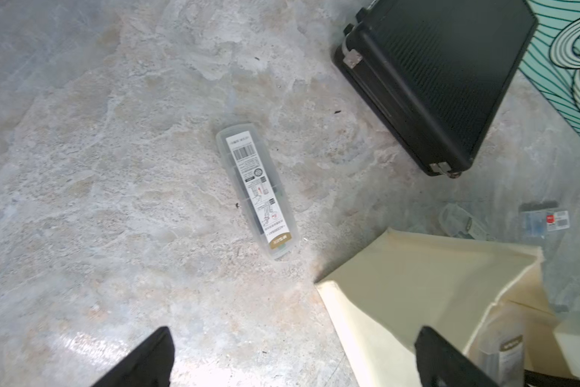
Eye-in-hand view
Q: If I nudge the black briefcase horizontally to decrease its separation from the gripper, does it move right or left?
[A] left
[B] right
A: A
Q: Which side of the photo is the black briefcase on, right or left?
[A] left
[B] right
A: B
